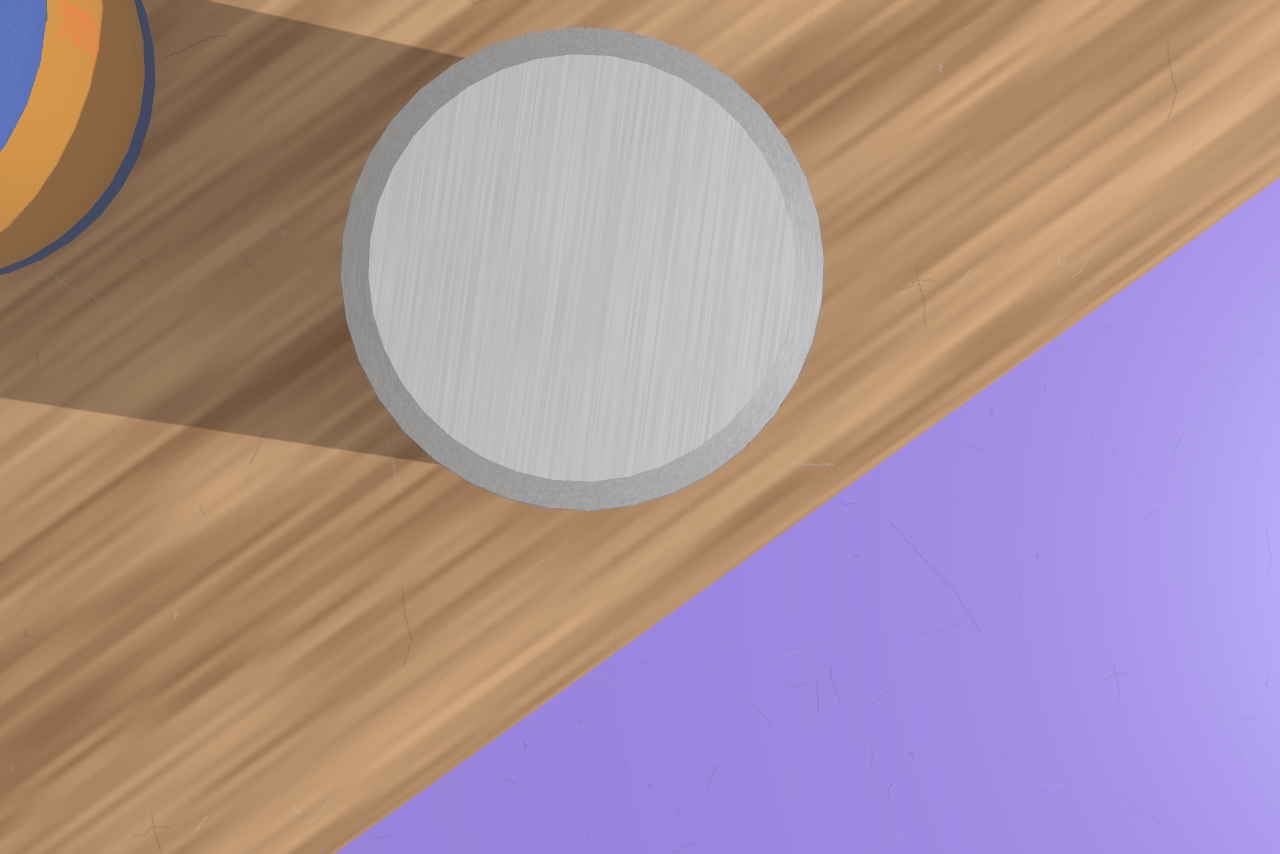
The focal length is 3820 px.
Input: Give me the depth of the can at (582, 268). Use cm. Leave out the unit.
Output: 51.8
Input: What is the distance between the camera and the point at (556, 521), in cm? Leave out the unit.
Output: 64.1
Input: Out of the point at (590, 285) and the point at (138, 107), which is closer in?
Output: point at (590, 285)
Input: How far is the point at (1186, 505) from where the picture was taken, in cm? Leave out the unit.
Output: 154.4
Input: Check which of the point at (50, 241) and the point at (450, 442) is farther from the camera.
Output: point at (50, 241)
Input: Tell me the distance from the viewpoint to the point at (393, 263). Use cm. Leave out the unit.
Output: 51.8
